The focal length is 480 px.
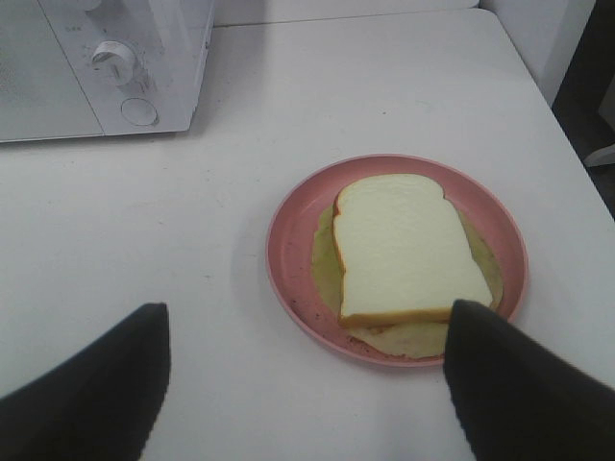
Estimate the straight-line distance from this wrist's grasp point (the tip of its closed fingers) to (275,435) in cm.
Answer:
24.6

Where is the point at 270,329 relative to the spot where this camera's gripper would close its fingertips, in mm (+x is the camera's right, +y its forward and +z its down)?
(-30, 264, 63)

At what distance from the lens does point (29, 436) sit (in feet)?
0.211

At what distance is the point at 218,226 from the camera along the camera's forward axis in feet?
1.497

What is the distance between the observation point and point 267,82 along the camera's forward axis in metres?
0.604

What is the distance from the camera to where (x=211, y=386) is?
0.357 meters

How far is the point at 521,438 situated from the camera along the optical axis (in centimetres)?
8.6

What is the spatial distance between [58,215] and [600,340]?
48.9 centimetres

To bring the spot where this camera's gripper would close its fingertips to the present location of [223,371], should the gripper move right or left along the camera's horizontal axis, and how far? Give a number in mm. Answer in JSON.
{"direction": "left", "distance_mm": 64}

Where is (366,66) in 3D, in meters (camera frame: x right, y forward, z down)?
(0.076, 0.614, -0.186)

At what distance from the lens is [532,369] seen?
8.5cm

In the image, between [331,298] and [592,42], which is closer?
[331,298]

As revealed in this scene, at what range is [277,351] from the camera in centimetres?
37.1

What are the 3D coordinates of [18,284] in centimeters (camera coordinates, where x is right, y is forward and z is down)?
(-25.4, 42.8, 6.4)

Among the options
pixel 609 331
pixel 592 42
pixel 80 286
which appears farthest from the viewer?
pixel 592 42

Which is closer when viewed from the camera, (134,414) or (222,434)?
(134,414)

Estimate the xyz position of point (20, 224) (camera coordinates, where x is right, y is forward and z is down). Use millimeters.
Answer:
(-280, 473, 12)

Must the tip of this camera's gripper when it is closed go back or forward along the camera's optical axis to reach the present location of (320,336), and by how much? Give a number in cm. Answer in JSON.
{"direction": "forward", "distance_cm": 23.6}

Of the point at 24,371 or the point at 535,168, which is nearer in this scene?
the point at 24,371

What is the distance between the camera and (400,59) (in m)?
0.622

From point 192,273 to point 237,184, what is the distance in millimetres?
110

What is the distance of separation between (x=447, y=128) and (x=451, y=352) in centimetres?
44.9

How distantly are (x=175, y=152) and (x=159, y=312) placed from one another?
1.449ft

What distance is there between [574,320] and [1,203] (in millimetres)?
541

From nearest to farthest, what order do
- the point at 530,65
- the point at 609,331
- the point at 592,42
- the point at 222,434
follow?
the point at 222,434
the point at 609,331
the point at 530,65
the point at 592,42

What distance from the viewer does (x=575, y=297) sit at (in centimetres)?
39.0

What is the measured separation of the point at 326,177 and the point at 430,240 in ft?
0.412
